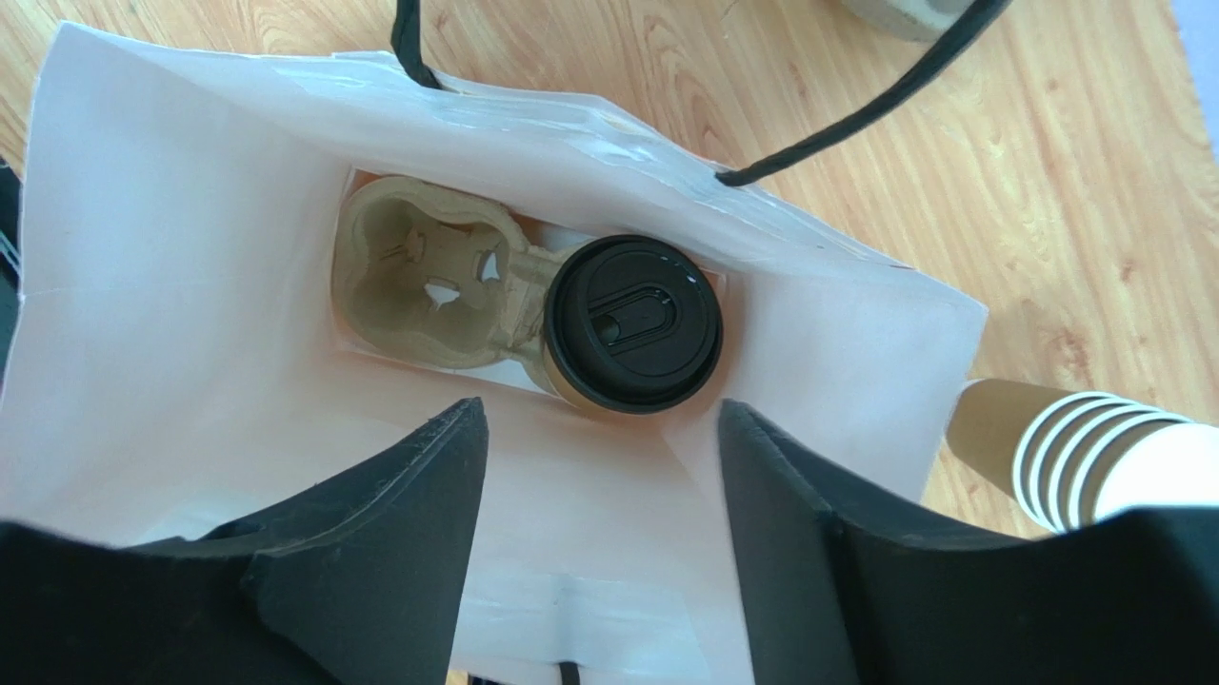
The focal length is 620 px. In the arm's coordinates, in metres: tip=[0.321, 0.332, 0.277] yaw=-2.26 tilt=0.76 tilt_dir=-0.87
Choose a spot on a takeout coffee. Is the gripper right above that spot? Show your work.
Takeout coffee: at (634, 324)
Where the gripper would land: (553, 336)
Offset right in the image ~ 0.037 m
Offset up in the image ~ 0.005 m
Image right, in the arm's axes = (cos(yaw), sin(yaw)) = (cos(-2.26), sin(-2.26)) = (-0.636, -0.772)
Image up, in the arm's axes = (-sin(yaw), cos(yaw)) = (0.772, -0.636)
Move = offset right * image right + offset up * image up = 0.037 * (-0.636, -0.772) + 0.005 * (0.772, -0.636) = (-0.020, -0.032) m
Target = tip + move = (0.321, 0.332) + (-0.020, -0.032) = (0.301, 0.300) m
Length of the move = sqrt((-0.020)**2 + (-0.032)**2) = 0.038 m
Lined up (within 0.02 m)? 0.038 >= 0.02, so no
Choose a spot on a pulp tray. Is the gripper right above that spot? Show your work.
Pulp tray: at (422, 271)
Where the gripper would land: (553, 336)
Offset right in the image ~ -0.073 m
Offset up in the image ~ 0.029 m
Image right, in the arm's axes = (cos(yaw), sin(yaw)) = (cos(-2.26), sin(-2.26)) = (-0.636, -0.772)
Image up, in the arm's axes = (-sin(yaw), cos(yaw)) = (0.772, -0.636)
Move = offset right * image right + offset up * image up = -0.073 * (-0.636, -0.772) + 0.029 * (0.772, -0.636) = (0.069, 0.038) m
Target = tip + move = (0.321, 0.332) + (0.069, 0.038) = (0.390, 0.370) m
Length of the move = sqrt(0.069**2 + 0.038**2) = 0.079 m
Lined up (within 0.02 m)? 0.079 >= 0.02, so no
